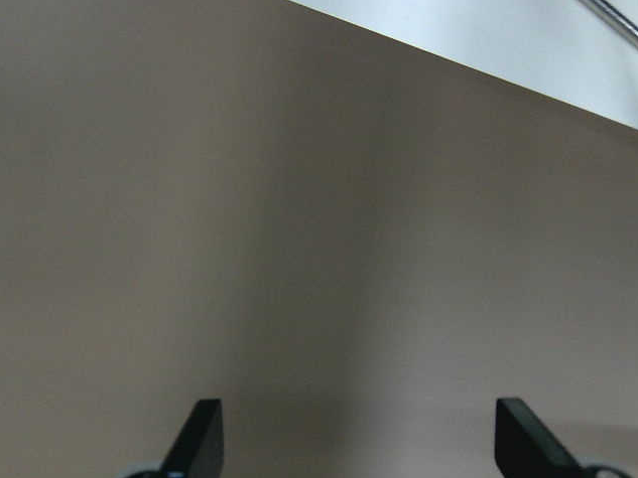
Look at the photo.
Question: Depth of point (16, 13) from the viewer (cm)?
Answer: 37.0

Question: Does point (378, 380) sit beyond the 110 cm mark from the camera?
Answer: No

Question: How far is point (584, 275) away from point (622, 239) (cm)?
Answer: 8.0

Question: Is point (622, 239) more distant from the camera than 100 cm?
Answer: No

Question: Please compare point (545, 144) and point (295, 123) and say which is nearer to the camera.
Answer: point (295, 123)

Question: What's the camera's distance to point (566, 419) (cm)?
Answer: 52.8

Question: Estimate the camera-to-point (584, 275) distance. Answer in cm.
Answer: 55.5

